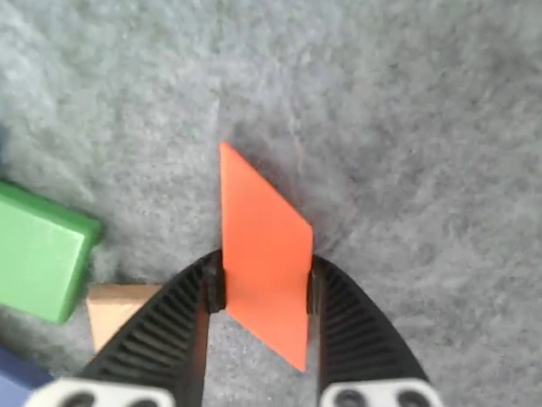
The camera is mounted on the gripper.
**Question:** What's the 3D distance pixel x=299, y=93 to pixel x=244, y=120, in centimetres?
**Answer:** about 1.7cm

**Question:** Depth estimate for pixel x=243, y=58, please. [centimetres]
**Answer:** about 10.6cm

**Question:** How far from the camera would you say pixel x=247, y=314 is, in centimetres?
**Answer:** about 12.4cm

**Question:** Check whether the distance from the camera to pixel x=151, y=322 is below 6cm.
**Answer:** no

**Question:** From this vantage point, how far off is pixel x=299, y=93, in centimetres?
**Answer:** about 10.9cm

**Question:** How far is pixel x=68, y=200 from me, looking through this camera, in centimetres?
**Answer:** about 11.8cm

**Question:** Could you tell me how far apart pixel x=243, y=58 and pixel x=247, y=314 really are, in centimetres?
**Answer:** about 7.6cm

